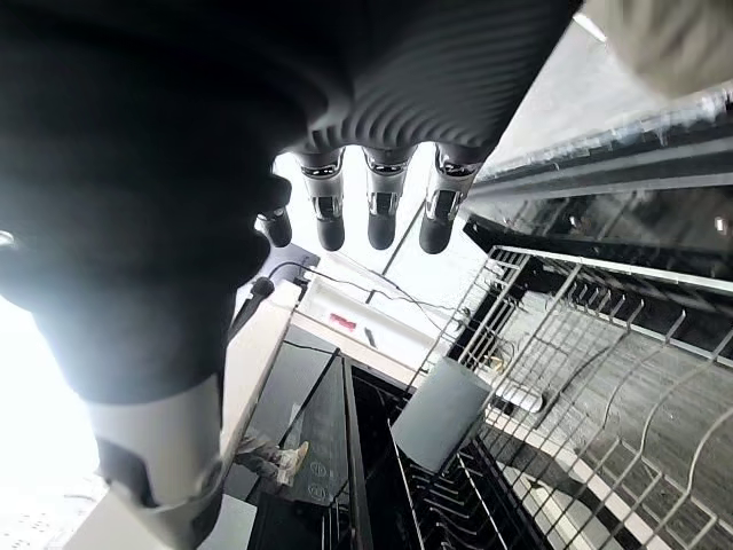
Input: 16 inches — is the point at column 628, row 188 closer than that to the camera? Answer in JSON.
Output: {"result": true}
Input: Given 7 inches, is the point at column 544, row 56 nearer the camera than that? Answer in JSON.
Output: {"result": true}
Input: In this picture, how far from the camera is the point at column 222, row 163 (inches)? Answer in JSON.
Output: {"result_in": 2.2}
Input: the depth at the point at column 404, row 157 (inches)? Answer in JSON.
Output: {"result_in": 5.2}
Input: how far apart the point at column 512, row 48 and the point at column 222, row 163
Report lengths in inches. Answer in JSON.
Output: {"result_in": 2.2}
